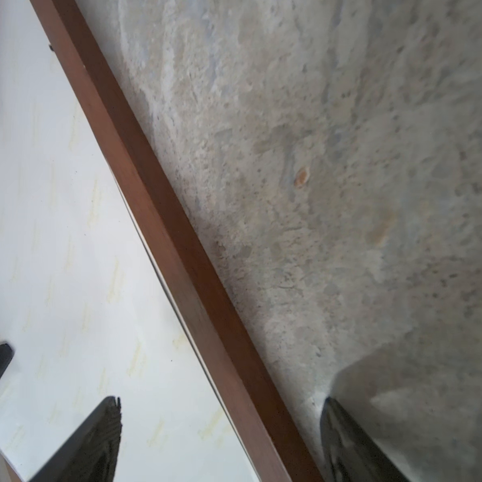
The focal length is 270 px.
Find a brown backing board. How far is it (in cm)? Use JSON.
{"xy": [160, 225], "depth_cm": 12.1}
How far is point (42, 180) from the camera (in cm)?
20.1
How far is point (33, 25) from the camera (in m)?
0.169
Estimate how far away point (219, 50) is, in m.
0.100
